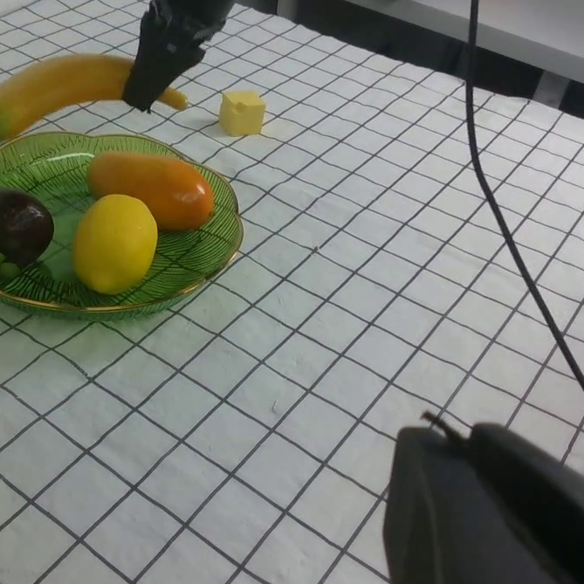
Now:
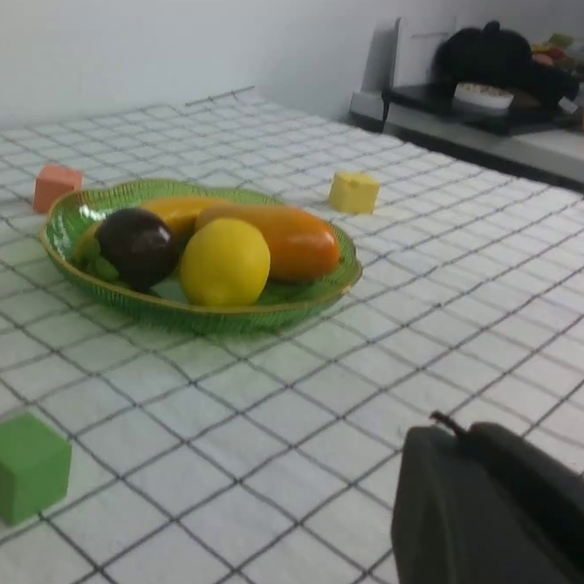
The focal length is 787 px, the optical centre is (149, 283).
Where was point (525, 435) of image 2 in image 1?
[382, 393]
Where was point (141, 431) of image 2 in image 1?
[47, 446]
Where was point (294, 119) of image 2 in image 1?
hidden
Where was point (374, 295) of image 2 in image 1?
[258, 244]
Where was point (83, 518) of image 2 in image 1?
[0, 551]
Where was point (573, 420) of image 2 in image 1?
[423, 370]
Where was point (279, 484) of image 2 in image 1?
[169, 485]
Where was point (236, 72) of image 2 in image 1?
out of view
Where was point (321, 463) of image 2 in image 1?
[205, 456]
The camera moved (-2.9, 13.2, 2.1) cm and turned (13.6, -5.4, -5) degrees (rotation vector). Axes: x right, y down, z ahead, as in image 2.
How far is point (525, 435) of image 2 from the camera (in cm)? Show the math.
Match in image 1: (382, 393)
Lens distortion: small
Corrected for the turn = (382, 393) rotated by (-13.6, 5.4, 5) degrees = (465, 628)
Parallax in y = 628 - 435 = 193 px
Pixels from centre = 628 - 283 = 345 px
Depth = (focal length * move down - pixels from centre * move ahead) / parallax = (787 * 13.2 - 345 * 2.1) / 193 = (10388.4 - 724.5) / 193 = 9663.9 / 193 = 50.1 cm
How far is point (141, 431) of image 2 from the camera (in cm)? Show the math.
Match in image 1: (47, 446)
Lens distortion: small
Corrected for the turn = (47, 446) rotated by (-13.6, 5.4, 5) degrees = (93, 645)
Parallax in y = 645 - 431 = 214 px
Pixels from centre = 645 - 283 = 362 px
Depth = (focal length * move down - pixels from centre * move ahead) / parallax = (787 * 13.2 - 362 * 2.1) / 214 = (10388.4 - 760.2) / 214 = 9628.2 / 214 = 45.0 cm
